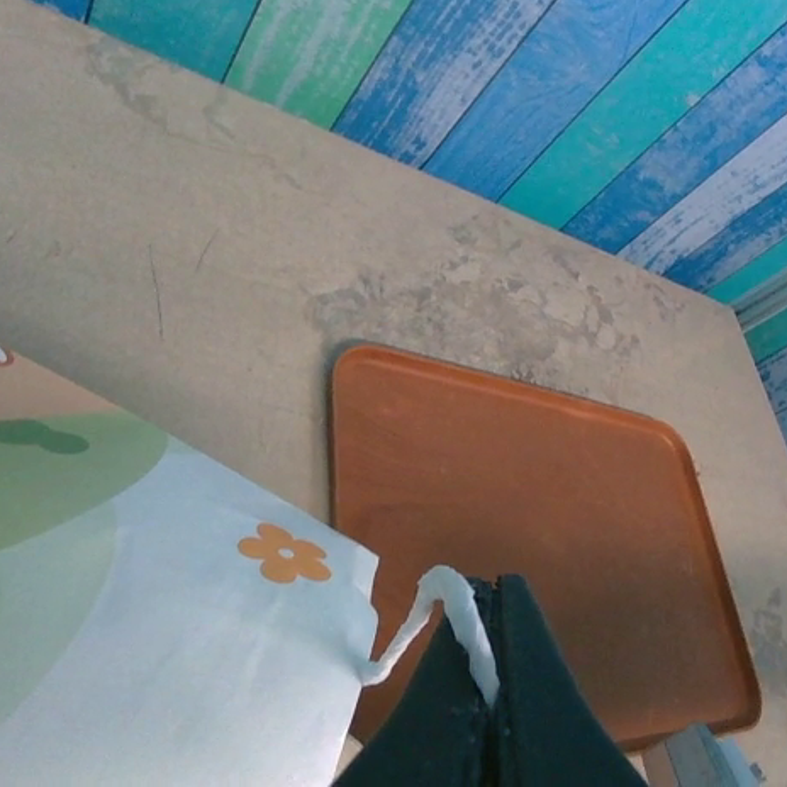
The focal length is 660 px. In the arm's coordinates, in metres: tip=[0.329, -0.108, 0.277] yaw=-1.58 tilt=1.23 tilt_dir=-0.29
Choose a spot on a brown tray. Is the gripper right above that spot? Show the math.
Brown tray: at (474, 472)
Spot straight below the gripper: (86, 784)
Gap right in the picture ≈ 0.183 m
Gap up in the picture ≈ 0.203 m
Picture right, in the arm's axes = (cos(yaw), sin(yaw)) = (cos(-1.58), sin(-1.58)) = (-0.009, -1.000)
Picture up, in the arm's axes = (-sin(yaw), cos(yaw)) = (1.000, -0.009)
Move = gap right × picture right + gap up × picture up = 0.183 × (-0.009, -1.000) + 0.203 × (1.000, -0.009) = (0.201, -0.185) m
Target = tip + move = (0.329, -0.108) + (0.201, -0.185) = (0.530, -0.293) m
Length of the move = √(0.201² + (-0.185)²) = 0.273 m
Lined up (within 0.02 m)? 0.273 ≥ 0.02, so no
